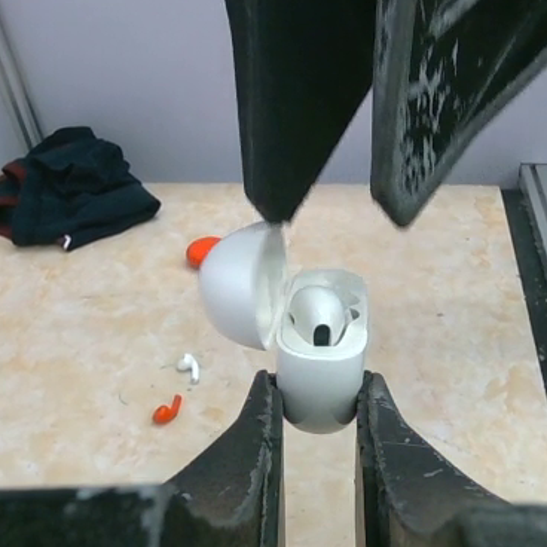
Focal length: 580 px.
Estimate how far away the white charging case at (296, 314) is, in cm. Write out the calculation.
Actual size ≈ 4.5 cm
Edge pixels: (234, 233), (357, 392)
Apparent size = √((357 − 234)² + (392 − 233)²) = 201 px
Depth = focal length × actual size ÷ apparent size = 580 × 4.5 ÷ 201 = 13.0 cm
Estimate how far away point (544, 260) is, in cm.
64.1
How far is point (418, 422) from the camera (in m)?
0.467
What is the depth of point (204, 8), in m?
0.730
